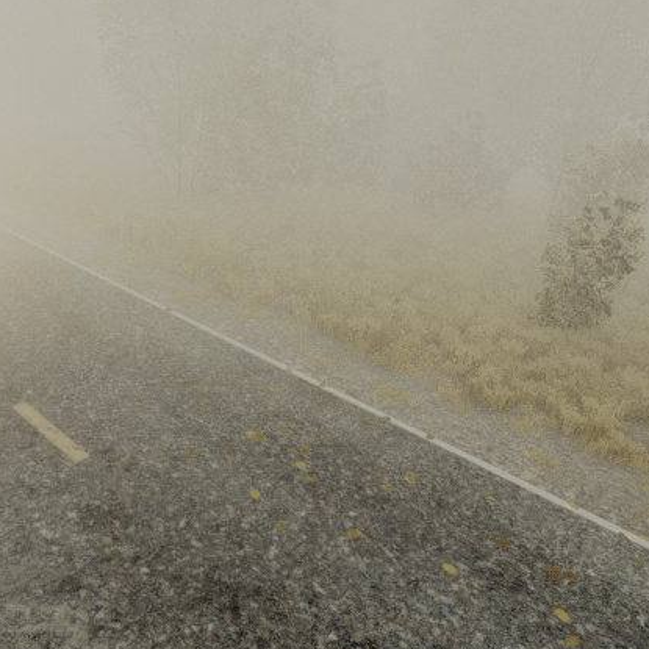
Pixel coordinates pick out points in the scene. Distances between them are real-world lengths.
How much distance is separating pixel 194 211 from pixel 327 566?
1513 cm

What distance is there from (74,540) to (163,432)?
181cm

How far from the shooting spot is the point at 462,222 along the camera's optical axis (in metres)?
22.3

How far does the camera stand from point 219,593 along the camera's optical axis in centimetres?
405

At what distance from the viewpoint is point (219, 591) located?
4.06 m

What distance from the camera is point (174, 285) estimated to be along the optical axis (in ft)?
38.3

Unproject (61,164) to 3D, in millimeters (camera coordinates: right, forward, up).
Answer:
(-12106, 23366, 7251)

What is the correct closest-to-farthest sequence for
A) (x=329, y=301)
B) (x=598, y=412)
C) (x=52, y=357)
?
(x=52, y=357), (x=598, y=412), (x=329, y=301)

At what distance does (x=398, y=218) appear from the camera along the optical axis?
22.6 metres

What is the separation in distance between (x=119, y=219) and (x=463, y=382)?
36.8 ft

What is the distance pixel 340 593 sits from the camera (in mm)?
4221

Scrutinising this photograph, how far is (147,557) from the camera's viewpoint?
429 cm

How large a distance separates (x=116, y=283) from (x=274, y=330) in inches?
148

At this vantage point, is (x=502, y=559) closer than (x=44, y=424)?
Yes

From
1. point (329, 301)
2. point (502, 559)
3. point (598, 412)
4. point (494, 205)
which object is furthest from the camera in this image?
point (494, 205)

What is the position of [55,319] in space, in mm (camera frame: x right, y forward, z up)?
(-4666, 8571, 59)

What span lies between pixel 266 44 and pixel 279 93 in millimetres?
1930

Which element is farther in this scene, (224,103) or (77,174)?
(77,174)

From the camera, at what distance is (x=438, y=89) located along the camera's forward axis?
30527 millimetres

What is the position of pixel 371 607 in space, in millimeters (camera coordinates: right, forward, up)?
(404, 4132, -2445)

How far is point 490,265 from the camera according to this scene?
15953mm

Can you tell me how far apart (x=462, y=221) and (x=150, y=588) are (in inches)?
857
